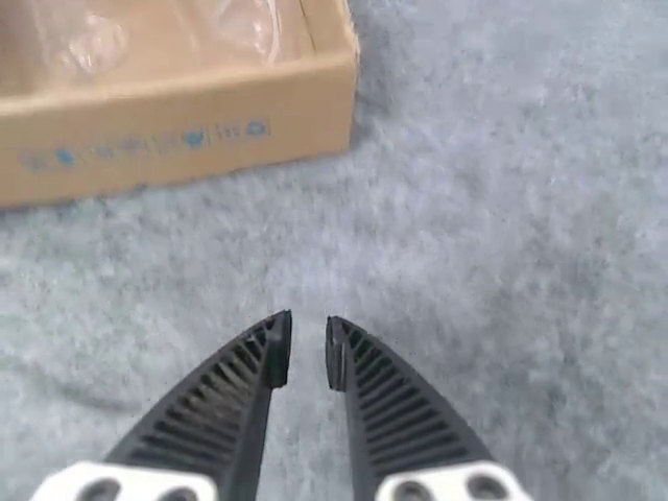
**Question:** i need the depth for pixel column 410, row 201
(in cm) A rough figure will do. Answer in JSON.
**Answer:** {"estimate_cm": 19}

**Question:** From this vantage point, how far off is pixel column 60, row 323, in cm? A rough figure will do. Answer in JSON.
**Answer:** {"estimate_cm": 17}

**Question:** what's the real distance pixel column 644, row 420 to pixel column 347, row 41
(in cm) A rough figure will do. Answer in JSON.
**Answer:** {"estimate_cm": 16}

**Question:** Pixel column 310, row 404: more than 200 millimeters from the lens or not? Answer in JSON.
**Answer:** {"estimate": false}

